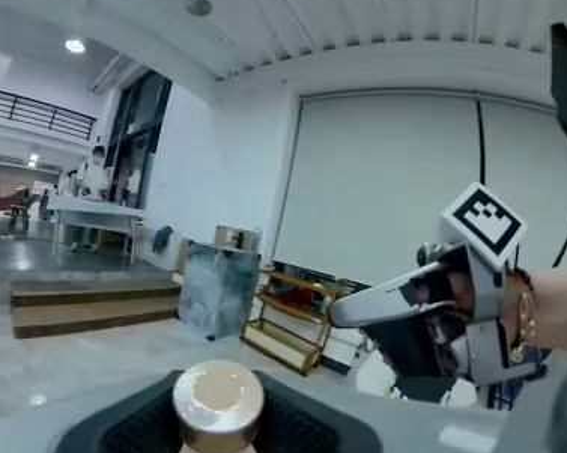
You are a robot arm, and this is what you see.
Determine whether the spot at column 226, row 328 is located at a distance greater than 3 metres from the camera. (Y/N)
N

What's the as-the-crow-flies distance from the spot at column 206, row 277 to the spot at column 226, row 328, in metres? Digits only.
0.51

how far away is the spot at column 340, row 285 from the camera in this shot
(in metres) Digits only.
1.85

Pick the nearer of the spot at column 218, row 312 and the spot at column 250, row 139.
spot at column 218, row 312

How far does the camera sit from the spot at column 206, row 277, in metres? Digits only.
1.81

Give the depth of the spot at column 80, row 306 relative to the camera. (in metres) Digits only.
1.29

